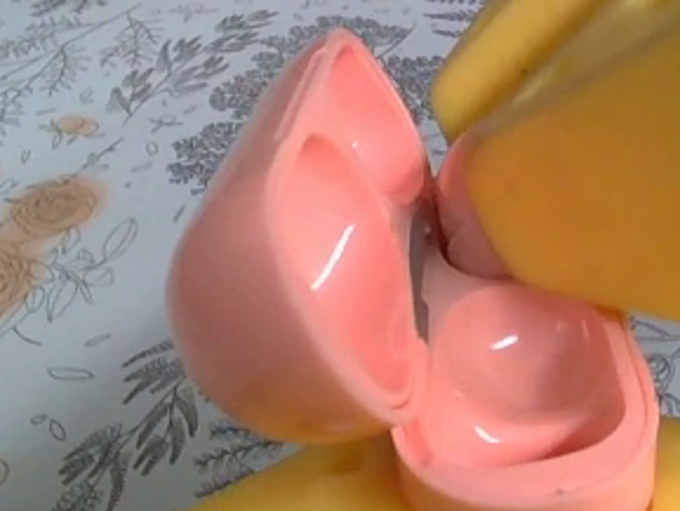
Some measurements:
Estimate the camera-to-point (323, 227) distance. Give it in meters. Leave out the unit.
0.075
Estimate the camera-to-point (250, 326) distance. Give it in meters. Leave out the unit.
0.063
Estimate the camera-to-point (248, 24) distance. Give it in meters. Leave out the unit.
0.448
